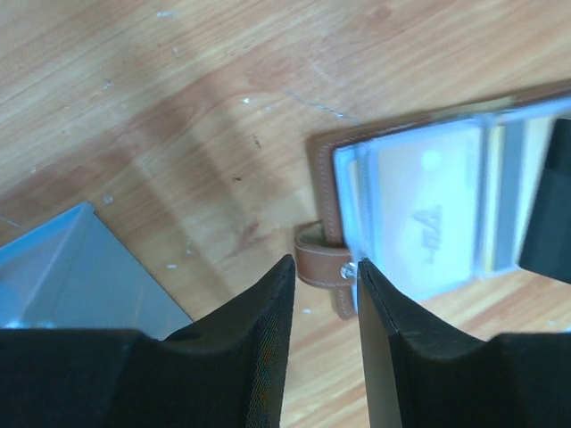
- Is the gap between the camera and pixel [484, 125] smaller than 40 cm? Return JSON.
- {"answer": true}
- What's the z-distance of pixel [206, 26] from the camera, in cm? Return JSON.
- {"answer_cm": 14.4}
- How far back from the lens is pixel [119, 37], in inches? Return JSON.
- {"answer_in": 5.6}
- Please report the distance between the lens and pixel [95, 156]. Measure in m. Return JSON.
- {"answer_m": 0.157}
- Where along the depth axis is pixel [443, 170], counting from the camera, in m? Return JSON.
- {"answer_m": 0.172}
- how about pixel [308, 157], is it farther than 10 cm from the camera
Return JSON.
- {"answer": true}
